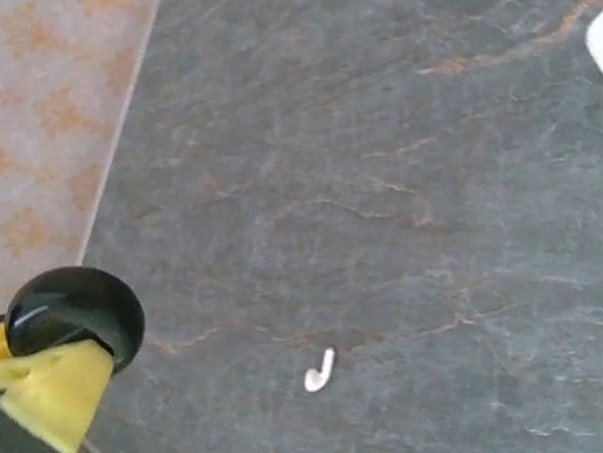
I need to know: is the spot at 179,179 nearer the camera than the spot at 336,162 is?
no
How far apart are the spot at 412,250 and the spot at 298,190 in real space, point to point in mm?
approximately 116 millimeters
Please report the distance between the lens and the spot at 213,424. (Unit: mm)
approximately 504 millimeters
When you look at this photo, can you tell me which of the two, the spot at 539,298 or the spot at 298,190, is positioned farther away from the camera that took it?
the spot at 298,190
